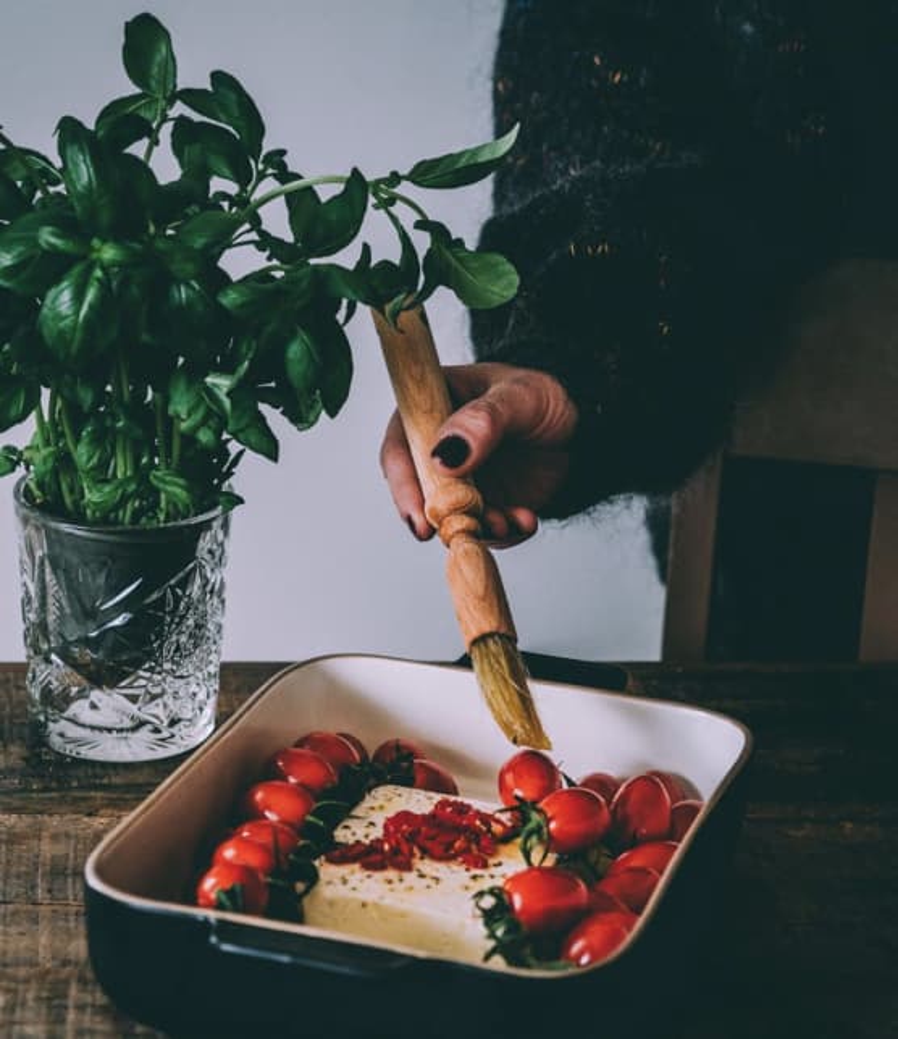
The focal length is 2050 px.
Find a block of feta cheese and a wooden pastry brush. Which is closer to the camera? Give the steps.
Block of feta cheese: pixel (411, 892), depth ≈ 76.7 cm
Wooden pastry brush: pixel (457, 530), depth ≈ 88.7 cm
Compare the depths: 76.7 < 88.7
Closer to the camera: block of feta cheese
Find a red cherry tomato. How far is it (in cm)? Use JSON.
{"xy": [546, 899], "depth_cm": 75.5}
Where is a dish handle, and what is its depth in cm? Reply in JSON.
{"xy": [302, 950], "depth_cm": 66.4}
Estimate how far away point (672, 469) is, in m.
1.205
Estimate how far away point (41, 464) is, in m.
0.891
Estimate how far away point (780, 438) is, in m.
1.220
